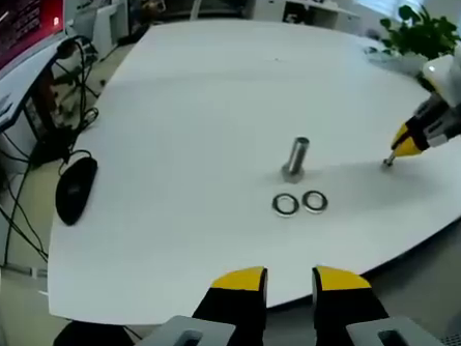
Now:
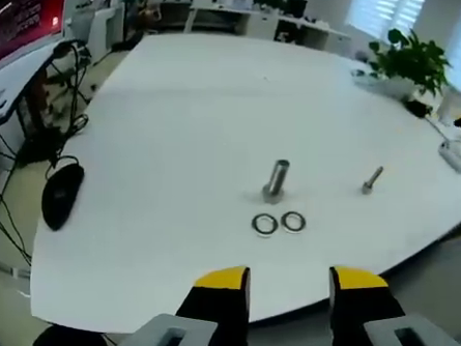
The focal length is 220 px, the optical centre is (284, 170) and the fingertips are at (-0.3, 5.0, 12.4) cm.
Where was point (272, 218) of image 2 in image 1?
[293, 198]
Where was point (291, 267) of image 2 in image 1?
[313, 250]
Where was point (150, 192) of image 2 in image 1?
[166, 180]
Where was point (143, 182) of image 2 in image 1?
[158, 171]
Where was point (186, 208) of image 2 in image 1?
[204, 194]
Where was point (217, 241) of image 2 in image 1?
[237, 226]
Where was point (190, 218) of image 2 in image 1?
[208, 203]
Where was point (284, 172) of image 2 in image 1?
[304, 150]
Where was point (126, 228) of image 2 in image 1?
[143, 219]
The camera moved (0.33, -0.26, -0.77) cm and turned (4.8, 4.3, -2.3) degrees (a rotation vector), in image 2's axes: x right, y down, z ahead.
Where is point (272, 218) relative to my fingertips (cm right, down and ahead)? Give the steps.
Match in image 1: (293, 198)
Lens distortion: small
Without the rotation = (293, 198) rotated by (-4.8, -4.3, 2.3) degrees = (275, 217)
Disparity in x = 275 - 272 = 3 px, too small to triangulate
Depth ≈ 30.3 cm
Right of the camera = (x - centre x) * depth / focal length = (272 - 284) * 30.3 / 220 = -1.7 cm
Down from the camera = (y - centre y) * depth / focal length = (218 - 170) * 30.3 / 220 = 6.6 cm
Offset = (right, down, depth) - fingertips = (-1.7, 6.6, 30.3) - (-0.3, 5.0, 12.4) = (-1.4, 1.6, 17.9) cm
If I closed now, would that point be between the fingertips? no
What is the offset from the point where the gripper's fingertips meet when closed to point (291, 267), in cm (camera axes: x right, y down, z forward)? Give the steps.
Match in image 1: (313, 250)
Lens distortion: small
Without the rotation = (313, 250) rotated by (-4.8, -4.3, 2.3) degrees = (293, 272)
Disparity in y = 272 - 267 = 5 px, too small to triangulate
Depth ≈ 25.8 cm
Right of the camera ≈ 0.8 cm
Down from the camera ≈ 12.3 cm
Offset = (right, down, depth) - fingertips = (0.8, 12.3, 25.8) - (-0.3, 5.0, 12.4) = (1.1, 7.3, 13.4) cm
If I closed now, would that point be between the fingertips? no
